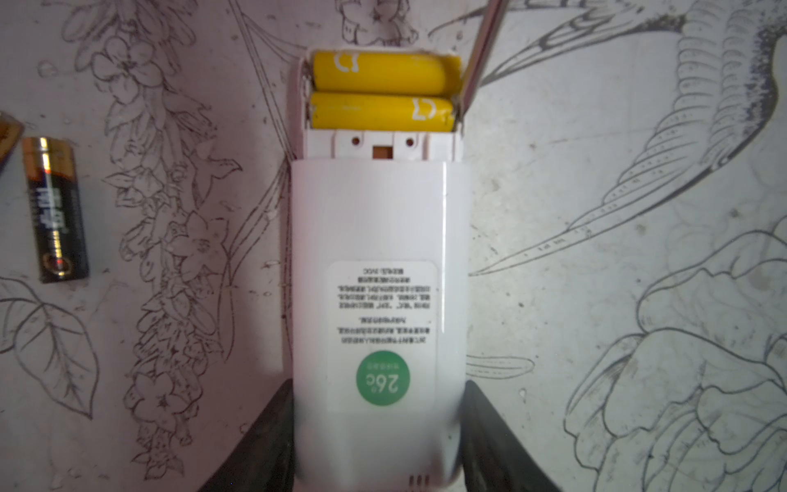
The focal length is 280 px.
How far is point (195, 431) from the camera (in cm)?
9.9
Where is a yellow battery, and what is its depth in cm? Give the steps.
Pixel: (406, 74)
Edges: (313, 69), (460, 76)
Size in pixels = √((460 - 313)² + (76 - 69)²) = 147 px
True size ≈ 4.3 cm
Depth = focal length · true size / size in pixels = 280 · 4.3 / 147 = 8.2 cm
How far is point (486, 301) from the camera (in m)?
0.099
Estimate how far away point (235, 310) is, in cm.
9.7
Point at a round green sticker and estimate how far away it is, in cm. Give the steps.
Pixel: (383, 373)
Edges: (356, 378), (410, 378)
Size in pixels = 410 - 356 = 54 px
True size ≈ 1.5 cm
Depth = focal length · true size / size in pixels = 280 · 1.5 / 54 = 7.8 cm
